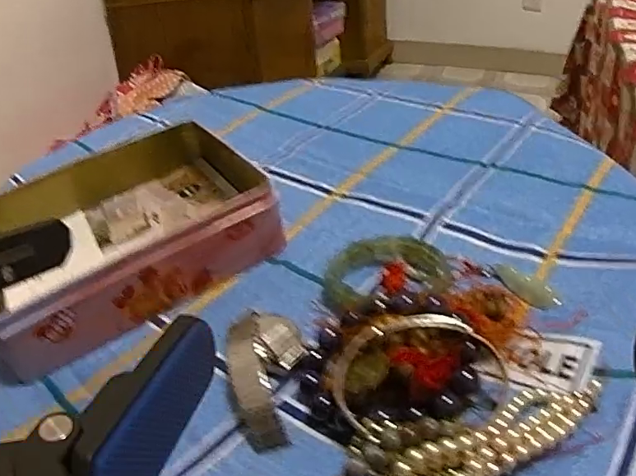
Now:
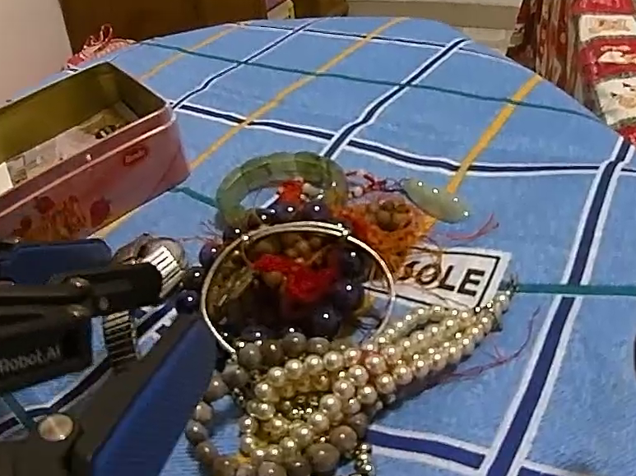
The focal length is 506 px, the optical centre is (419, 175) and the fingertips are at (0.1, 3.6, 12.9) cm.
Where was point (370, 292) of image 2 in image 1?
[482, 376]
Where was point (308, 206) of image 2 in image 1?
[426, 298]
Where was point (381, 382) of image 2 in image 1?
[505, 460]
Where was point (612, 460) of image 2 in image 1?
out of view
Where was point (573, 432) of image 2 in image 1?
out of view
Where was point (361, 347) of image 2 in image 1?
[485, 429]
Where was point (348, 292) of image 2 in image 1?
[465, 378]
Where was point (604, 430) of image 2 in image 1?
out of view
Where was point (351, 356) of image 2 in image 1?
[479, 438]
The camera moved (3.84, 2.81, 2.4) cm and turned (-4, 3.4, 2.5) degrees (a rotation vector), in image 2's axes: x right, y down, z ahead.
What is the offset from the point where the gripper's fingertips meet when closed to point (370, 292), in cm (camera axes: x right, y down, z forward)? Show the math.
Same point in image 1: (482, 376)
Lens distortion: noticeable, but triangulation still works here
Corrected for the turn = (482, 376) rotated by (4, -3.4, -2.5) degrees = (458, 333)
Parallax in x = 458 − 370 = 88 px
Pixels from centre = 458 − 419 = 39 px
Depth = (focal length × move right − pixels from centre × move ahead) / parallax = (506 × 3.84 − 39 × 2.4) / 88 = (1943.04 − 93.6) / 88 = 1849.44 / 88 = 21.0 cm
Right of the camera ≈ -2.1 cm
Down from the camera ≈ 5.0 cm
Offset = (right, down, depth) − fingertips = (-2.1, 5.0, 21.0) − (0.1, 3.6, 12.9) = (-2.2, 1.4, 8.1) cm
Between the fingers? no
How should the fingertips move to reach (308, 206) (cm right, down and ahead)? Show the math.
Same point in image 1: (426, 298)
Lens distortion: small
Corrected for the turn = (426, 298) rotated by (4, -3.4, -2.5) degrees = (401, 261)
Parallax in x = 401 − 308 = 93 px
Pixels from centre = 401 − 419 = -18 px
Depth = (focal length × move right − pixels from centre × move ahead) / parallax = (506 × 3.84 − (-18) × 2.4) / 93 = (1943.04 − (-43.2)) / 93 = 1986.24 / 93 = 21.4 cm
Right of the camera = (x − centre x) × depth / focal length = (308 − 419) × 21.4 / 506 = -4.7 cm
Down from the camera = (y − centre y) × depth / focal length = (206 − 175) × 21.4 / 506 = 1.3 cm
Offset = (right, down, depth) − fingertips = (-4.7, 1.3, 21.4) − (0.1, 3.6, 12.9) = (-4.8, -2.3, 8.5) cm
Between the fingers? no
